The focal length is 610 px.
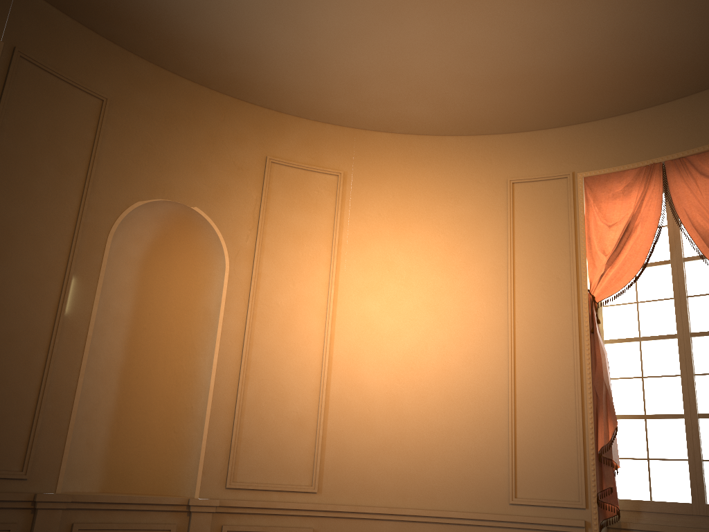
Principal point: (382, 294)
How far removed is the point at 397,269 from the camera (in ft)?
17.9

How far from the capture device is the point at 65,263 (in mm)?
4295

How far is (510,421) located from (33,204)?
3862mm

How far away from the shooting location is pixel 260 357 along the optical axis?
16.4 feet

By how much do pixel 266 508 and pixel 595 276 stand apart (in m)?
3.22

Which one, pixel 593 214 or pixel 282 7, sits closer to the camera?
pixel 282 7

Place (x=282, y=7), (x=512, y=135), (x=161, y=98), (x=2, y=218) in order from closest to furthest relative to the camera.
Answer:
1. (x=2, y=218)
2. (x=282, y=7)
3. (x=161, y=98)
4. (x=512, y=135)

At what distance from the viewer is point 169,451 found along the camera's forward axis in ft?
15.8

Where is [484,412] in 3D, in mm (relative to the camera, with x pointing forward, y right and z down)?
(5043, 833, 970)

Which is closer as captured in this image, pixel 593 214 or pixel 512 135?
pixel 593 214

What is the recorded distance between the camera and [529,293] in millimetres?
5251

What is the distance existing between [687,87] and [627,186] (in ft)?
2.92

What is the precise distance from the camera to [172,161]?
4999mm

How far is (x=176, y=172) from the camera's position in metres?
5.00

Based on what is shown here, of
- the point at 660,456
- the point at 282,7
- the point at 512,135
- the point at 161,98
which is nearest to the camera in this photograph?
the point at 282,7

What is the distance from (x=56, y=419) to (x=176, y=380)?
104cm

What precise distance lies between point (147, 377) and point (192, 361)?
1.20 ft

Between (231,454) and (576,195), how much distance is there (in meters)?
3.59

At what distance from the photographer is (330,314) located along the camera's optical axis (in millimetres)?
5240

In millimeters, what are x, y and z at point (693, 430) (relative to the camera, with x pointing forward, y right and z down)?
(4565, 2309, 1012)

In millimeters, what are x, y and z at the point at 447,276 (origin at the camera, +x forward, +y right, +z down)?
(5437, 573, -156)

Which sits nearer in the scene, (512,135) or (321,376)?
(321,376)

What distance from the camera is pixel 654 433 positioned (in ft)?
15.5
